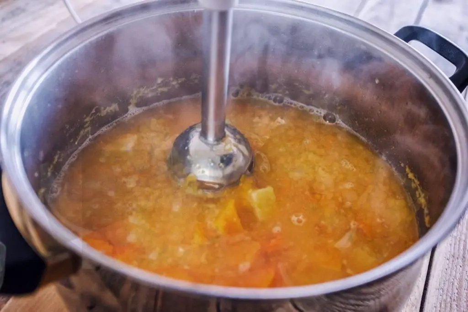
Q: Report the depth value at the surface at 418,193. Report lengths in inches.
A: Approximately 20.8 inches.
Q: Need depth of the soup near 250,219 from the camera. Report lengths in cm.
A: 49.9 centimeters.
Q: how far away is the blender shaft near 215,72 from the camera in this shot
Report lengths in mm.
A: The camera is 461 millimeters from the blender shaft near 215,72.
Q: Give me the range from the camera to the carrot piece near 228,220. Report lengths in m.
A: 0.494 meters, roughly.
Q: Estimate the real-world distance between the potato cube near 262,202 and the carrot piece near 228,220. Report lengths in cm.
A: The distance is about 3.0 centimeters.
